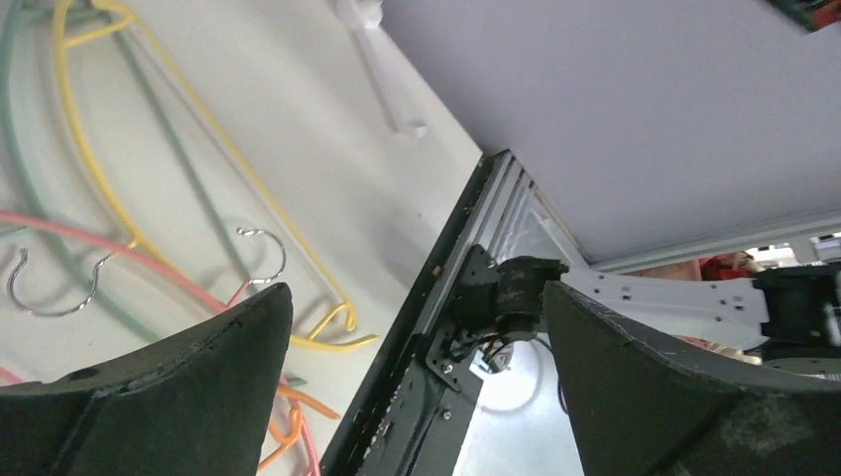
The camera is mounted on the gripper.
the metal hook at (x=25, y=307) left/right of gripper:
left
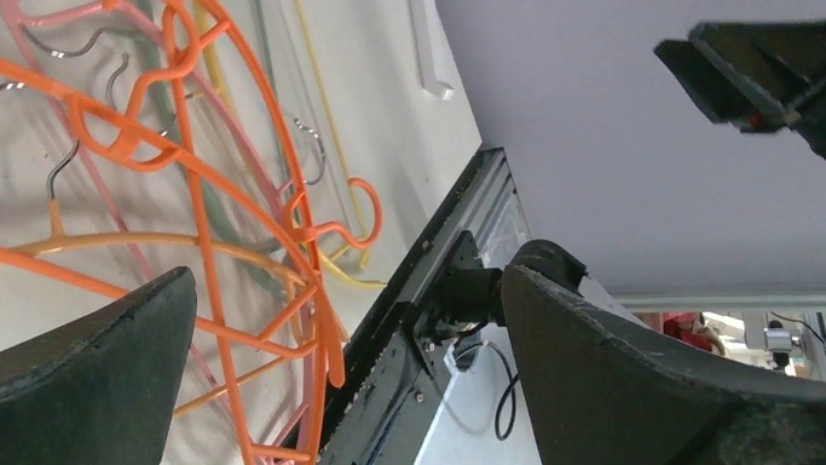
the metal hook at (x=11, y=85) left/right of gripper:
left
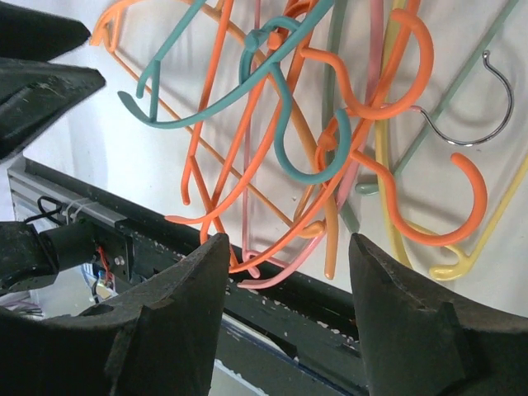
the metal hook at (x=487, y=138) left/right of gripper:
right
